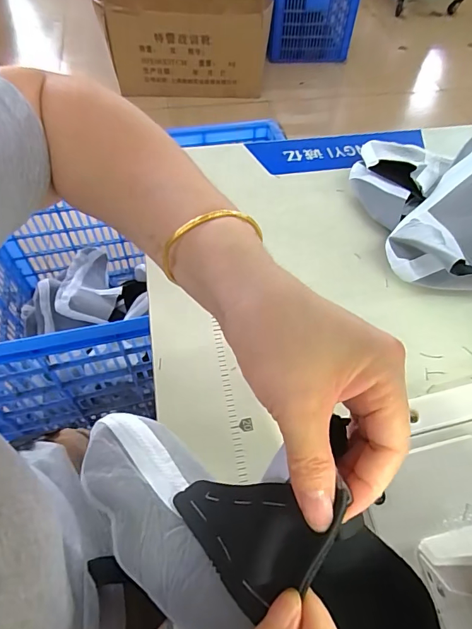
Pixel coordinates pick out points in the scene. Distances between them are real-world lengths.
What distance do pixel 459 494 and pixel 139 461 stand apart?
237 mm

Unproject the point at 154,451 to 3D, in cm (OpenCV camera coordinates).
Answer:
(-5.3, 9.1, 28.2)

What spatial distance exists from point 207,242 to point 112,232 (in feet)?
2.909

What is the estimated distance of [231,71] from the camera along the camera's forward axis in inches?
76.08

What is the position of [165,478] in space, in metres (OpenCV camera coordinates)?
(-0.044, 0.104, 0.269)

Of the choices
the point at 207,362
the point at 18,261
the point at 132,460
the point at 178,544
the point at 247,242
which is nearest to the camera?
the point at 247,242

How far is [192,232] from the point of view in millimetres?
209

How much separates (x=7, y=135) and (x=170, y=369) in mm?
226

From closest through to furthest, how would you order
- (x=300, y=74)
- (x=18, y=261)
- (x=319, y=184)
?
(x=319, y=184) < (x=18, y=261) < (x=300, y=74)

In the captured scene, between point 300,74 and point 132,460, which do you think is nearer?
point 132,460

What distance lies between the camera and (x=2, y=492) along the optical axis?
200 mm

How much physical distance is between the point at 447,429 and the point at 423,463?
0.040m

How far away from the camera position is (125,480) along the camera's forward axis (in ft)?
0.871

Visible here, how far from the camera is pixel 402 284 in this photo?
17.67 inches

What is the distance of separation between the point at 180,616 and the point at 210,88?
2.191m

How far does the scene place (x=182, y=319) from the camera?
16.07 inches

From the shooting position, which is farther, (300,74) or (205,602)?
(300,74)

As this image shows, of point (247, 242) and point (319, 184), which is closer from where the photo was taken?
point (247, 242)

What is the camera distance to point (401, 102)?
2.319m

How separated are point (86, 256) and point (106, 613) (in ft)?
2.639

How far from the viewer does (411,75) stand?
7.740ft

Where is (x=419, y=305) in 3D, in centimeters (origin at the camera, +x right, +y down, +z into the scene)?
(20.0, -0.9, 43.4)

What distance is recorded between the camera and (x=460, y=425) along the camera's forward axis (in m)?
0.339
